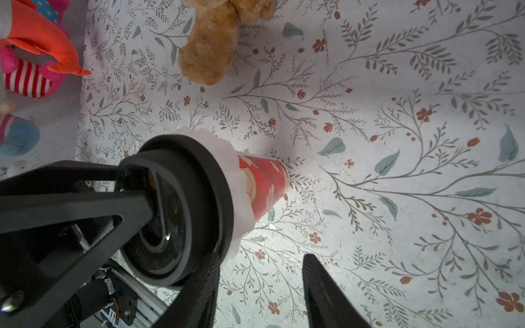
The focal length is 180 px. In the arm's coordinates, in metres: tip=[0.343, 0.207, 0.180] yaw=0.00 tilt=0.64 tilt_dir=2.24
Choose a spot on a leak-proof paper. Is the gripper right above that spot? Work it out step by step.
Leak-proof paper: at (240, 224)
Where the gripper would land: (314, 204)
Error right in the picture ≈ -0.018 m
Error up in the picture ≈ 0.015 m (as if seen from straight overhead; perspective puts the point's pixel below the landing spot)
Picture right, in the arm's axes = (cos(yaw), sin(yaw)) = (cos(0.00), sin(0.00)) = (1.000, 0.000)
Picture up, in the arm's axes = (-sin(yaw), cos(yaw)) = (0.000, 1.000)
Move = error right · picture right + error up · picture up = -0.018 · (1.000, 0.000) + 0.015 · (0.000, 1.000) = (-0.018, 0.015) m
Target = tip + move = (0.343, 0.207) + (-0.018, 0.015) = (0.325, 0.222) m
Distance to move = √((-0.018)² + 0.015²) = 0.023 m
Lined up (within 0.02 m)? 0.023 ≥ 0.02, so no
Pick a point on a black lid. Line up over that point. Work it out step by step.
Black lid: at (199, 185)
Where the gripper would land: (314, 204)
Error right in the picture ≈ -0.031 m
Error up in the picture ≈ 0.038 m
Picture right, in the arm's axes = (cos(yaw), sin(yaw)) = (cos(0.00), sin(0.00)) = (1.000, 0.000)
Picture up, in the arm's axes = (-sin(yaw), cos(yaw)) = (0.000, 1.000)
Move = error right · picture right + error up · picture up = -0.031 · (1.000, 0.000) + 0.038 · (0.000, 1.000) = (-0.031, 0.038) m
Target = tip + move = (0.343, 0.207) + (-0.031, 0.038) = (0.312, 0.245) m
Distance to move = √((-0.031)² + 0.038²) = 0.049 m
Lined up before moving (within 0.02 m)? 0.049 ≥ 0.02, so no
